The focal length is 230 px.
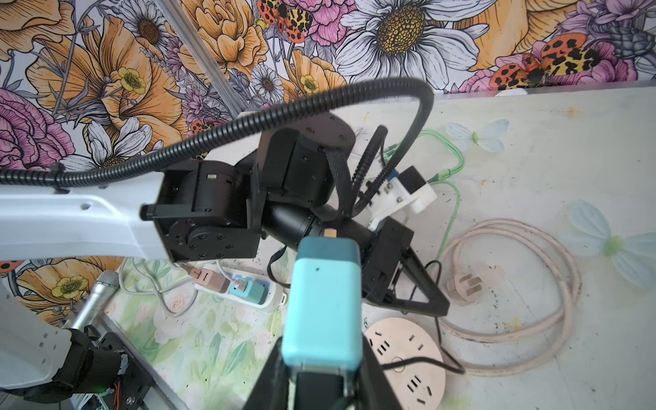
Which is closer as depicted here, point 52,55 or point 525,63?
point 525,63

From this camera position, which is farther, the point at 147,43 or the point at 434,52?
the point at 147,43

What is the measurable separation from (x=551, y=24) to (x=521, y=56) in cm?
5.3

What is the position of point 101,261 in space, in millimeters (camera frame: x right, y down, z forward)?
(-622, 116, 649)

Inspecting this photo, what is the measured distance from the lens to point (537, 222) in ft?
1.06

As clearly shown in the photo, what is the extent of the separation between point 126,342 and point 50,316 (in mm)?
293

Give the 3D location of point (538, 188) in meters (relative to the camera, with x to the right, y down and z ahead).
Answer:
(0.329, -0.041, 0.347)

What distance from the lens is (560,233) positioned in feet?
1.01

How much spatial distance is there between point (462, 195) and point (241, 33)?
71.4 cm

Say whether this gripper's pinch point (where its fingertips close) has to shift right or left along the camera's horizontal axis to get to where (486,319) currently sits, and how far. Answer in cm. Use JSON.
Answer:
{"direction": "right", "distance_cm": 20.9}

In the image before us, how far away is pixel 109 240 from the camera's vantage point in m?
0.17

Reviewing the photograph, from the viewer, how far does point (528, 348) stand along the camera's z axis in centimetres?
26.1

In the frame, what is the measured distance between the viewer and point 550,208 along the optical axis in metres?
0.33

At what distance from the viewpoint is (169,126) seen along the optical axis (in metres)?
0.73

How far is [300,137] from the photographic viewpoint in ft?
0.52

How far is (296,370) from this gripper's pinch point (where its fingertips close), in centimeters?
2.3

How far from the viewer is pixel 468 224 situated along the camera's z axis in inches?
14.05

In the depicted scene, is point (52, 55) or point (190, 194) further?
point (52, 55)

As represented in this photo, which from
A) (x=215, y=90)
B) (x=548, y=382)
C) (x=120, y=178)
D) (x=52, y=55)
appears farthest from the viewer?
(x=215, y=90)

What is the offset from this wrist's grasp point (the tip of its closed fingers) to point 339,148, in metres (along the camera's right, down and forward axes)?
(0.014, -0.096, 0.071)

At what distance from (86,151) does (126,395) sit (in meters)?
0.55

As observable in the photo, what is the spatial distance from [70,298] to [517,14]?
1156mm

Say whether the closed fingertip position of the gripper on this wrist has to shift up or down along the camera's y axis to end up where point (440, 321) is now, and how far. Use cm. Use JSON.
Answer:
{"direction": "down", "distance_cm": 7.8}

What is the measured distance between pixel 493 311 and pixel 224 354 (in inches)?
16.22

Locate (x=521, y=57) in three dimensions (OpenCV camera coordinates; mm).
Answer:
(384, -286, 440)

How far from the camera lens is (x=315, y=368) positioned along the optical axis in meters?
0.07

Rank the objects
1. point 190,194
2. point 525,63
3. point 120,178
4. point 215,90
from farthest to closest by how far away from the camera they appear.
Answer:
1. point 215,90
2. point 525,63
3. point 190,194
4. point 120,178
